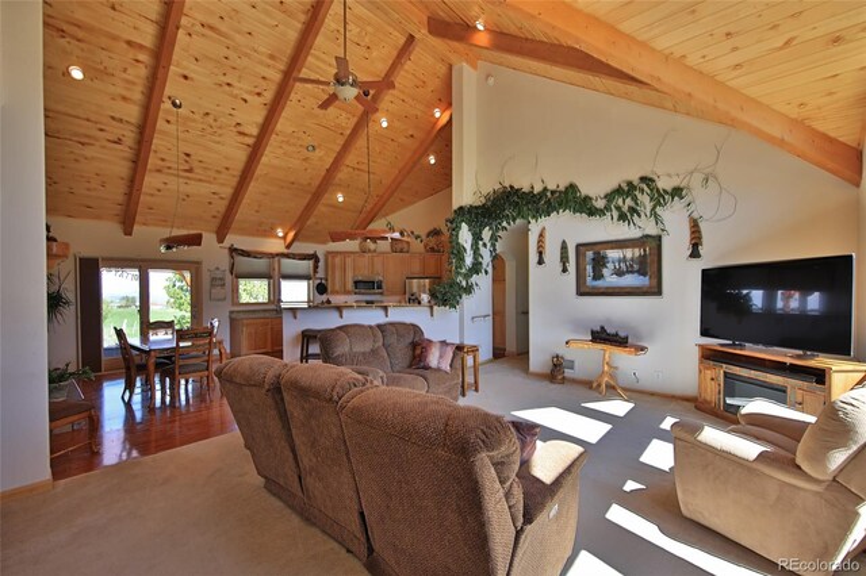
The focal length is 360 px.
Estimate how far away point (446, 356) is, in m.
4.340
